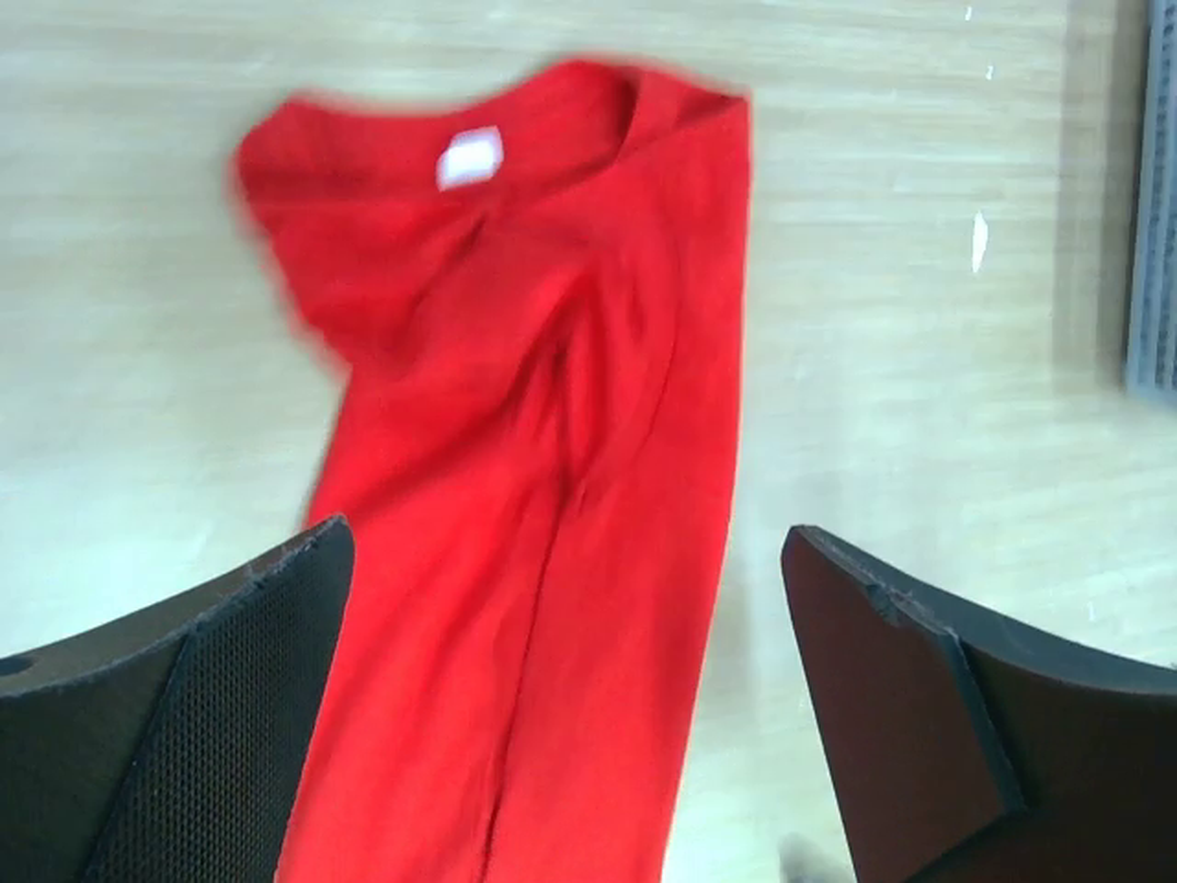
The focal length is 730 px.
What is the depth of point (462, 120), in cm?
35.8
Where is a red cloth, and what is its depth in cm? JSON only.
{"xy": [534, 322], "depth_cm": 37.9}
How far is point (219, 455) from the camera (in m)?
0.345
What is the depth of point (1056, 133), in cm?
46.8
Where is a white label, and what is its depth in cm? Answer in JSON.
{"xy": [471, 157], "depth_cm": 36.2}
